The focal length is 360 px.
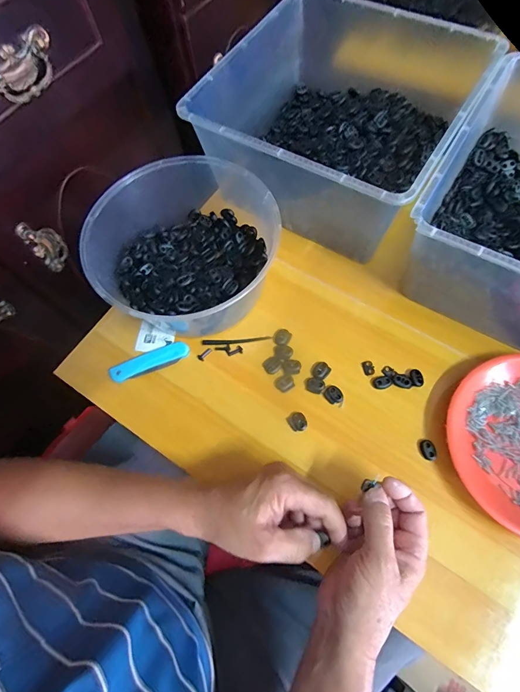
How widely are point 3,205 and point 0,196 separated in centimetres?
1.1

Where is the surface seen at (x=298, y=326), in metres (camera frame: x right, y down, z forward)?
(0.050, -0.024, 0.461)

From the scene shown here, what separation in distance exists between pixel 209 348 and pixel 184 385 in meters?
0.056

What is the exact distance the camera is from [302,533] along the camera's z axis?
0.989 ft

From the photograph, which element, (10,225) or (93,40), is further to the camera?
(10,225)

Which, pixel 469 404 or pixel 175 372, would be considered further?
pixel 175 372

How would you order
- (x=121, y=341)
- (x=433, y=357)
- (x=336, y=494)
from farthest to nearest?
1. (x=121, y=341)
2. (x=433, y=357)
3. (x=336, y=494)

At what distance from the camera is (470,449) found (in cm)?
38.7

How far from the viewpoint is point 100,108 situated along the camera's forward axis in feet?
1.525

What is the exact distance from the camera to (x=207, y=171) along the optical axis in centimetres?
49.8

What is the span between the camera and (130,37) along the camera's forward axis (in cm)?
44.2

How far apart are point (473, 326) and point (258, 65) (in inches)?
18.11

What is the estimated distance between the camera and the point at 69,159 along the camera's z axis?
473mm

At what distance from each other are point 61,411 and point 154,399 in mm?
344

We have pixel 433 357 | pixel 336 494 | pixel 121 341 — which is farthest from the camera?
pixel 121 341

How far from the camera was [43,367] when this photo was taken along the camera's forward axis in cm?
63.3

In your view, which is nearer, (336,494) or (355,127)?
(336,494)

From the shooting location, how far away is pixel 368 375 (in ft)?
1.418

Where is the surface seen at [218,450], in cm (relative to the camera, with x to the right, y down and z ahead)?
(-4.8, 12.4, 42.0)

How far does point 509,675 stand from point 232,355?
41.0 centimetres

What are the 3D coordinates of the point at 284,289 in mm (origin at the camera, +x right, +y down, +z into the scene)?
(33, -73, 476)

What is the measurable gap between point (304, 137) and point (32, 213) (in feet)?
1.280

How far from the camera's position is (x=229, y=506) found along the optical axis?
0.997 ft
